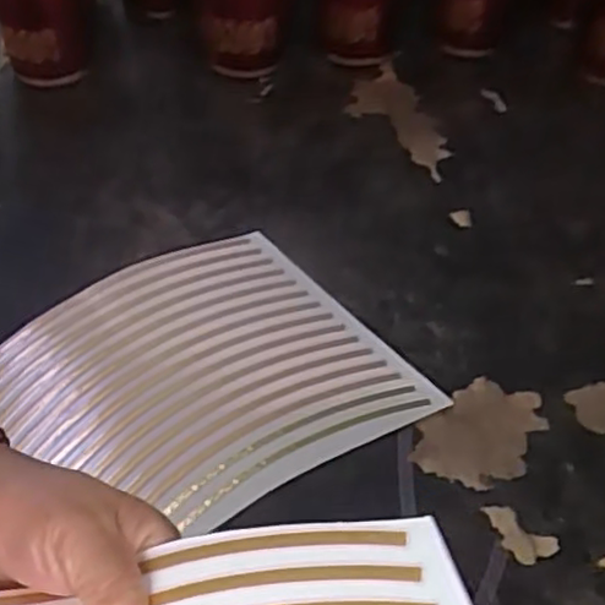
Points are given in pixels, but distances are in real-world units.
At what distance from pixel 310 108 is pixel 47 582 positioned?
53.1 cm

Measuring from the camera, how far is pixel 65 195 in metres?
0.638

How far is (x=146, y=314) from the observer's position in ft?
1.820

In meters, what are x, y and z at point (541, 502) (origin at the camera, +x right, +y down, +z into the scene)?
(0.136, 0.116, 0.478)

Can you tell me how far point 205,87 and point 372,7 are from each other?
0.159m

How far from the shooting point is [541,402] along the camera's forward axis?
20.44 inches

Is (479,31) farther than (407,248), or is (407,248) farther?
(479,31)

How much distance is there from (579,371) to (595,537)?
114 millimetres

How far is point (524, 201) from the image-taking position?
2.176 ft

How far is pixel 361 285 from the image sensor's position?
59.1cm

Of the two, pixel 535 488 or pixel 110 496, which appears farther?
pixel 535 488

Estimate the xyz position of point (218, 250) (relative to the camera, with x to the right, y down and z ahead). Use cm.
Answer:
(-6.3, -3.8, 59.9)

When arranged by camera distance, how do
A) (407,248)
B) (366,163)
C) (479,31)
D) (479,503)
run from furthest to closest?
(479,31) → (366,163) → (407,248) → (479,503)

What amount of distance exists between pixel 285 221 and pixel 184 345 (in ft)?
0.463

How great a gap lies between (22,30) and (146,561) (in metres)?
0.551

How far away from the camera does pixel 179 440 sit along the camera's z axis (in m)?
0.494

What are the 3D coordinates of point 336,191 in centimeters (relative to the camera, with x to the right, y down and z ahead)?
(2.4, -8.7, 66.9)

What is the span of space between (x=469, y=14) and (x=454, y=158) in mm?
156

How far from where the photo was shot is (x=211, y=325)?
553 mm

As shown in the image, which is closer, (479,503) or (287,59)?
(479,503)

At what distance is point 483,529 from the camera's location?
465 millimetres

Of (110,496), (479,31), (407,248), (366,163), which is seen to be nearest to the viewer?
(110,496)

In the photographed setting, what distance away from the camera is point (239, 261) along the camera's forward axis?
59.3 cm
